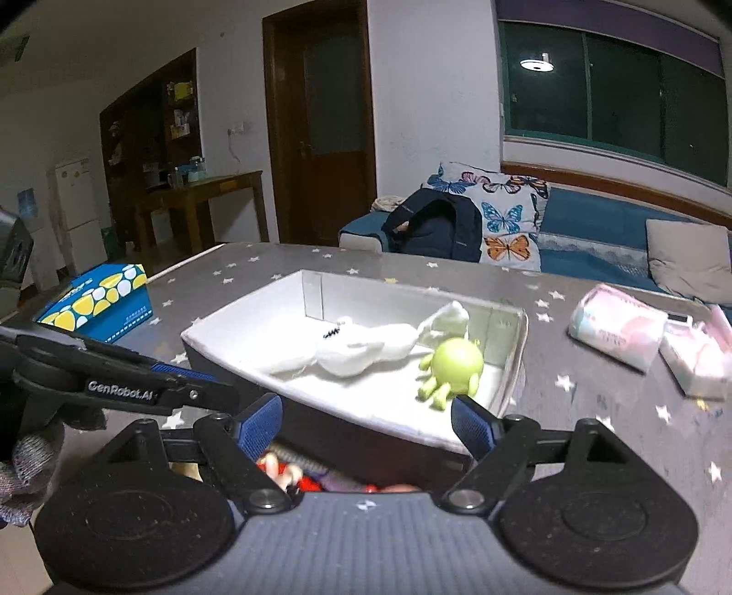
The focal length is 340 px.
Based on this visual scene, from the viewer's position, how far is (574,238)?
159.2 centimetres

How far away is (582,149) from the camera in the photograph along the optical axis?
1.820 m

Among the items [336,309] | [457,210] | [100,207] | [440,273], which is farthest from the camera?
[100,207]

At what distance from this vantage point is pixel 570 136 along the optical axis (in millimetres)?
1962

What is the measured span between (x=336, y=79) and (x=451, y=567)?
9.056ft

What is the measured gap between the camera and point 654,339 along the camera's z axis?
0.282 metres

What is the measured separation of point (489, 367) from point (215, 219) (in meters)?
3.121

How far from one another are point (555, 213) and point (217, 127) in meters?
2.698

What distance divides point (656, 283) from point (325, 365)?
6.130 feet

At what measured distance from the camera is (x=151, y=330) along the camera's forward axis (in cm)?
45.7

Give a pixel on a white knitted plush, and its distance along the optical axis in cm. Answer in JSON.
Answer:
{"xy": [362, 348], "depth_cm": 32.2}

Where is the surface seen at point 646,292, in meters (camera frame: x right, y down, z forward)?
(0.546, -0.047, 0.494)

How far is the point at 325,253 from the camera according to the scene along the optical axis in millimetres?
722

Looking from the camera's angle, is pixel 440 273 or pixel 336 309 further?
pixel 440 273

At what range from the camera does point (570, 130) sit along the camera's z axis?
6.374ft

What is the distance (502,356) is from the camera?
0.332 m

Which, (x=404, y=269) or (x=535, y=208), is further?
(x=535, y=208)

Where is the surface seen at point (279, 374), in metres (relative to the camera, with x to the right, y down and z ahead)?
(-0.090, 0.060, 0.343)
